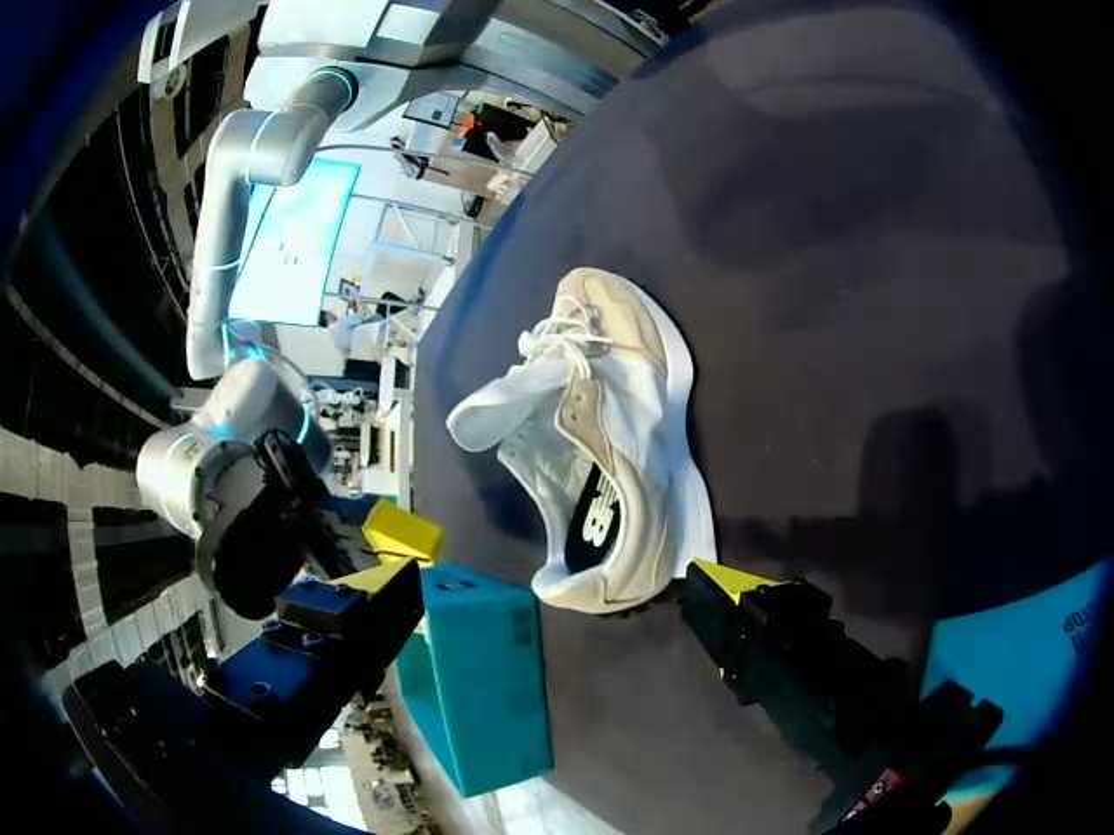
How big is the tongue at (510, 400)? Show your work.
True span ≈ 8.7 cm
Edge pixels: (455, 438), (569, 362)
Span in the image = √((569 - 455)² + (438 - 362)²) = 137 px
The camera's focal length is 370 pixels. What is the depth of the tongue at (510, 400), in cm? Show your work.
Distance = focal length · true span / span in the image = 370 · 8.7 / 137 = 23.5 cm
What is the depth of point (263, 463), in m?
0.17
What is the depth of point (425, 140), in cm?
213.5
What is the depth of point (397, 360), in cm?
405.0
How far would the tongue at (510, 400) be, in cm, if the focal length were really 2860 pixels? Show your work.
Distance = focal length · true span / span in the image = 2860 · 8.7 / 137 = 181.6 cm
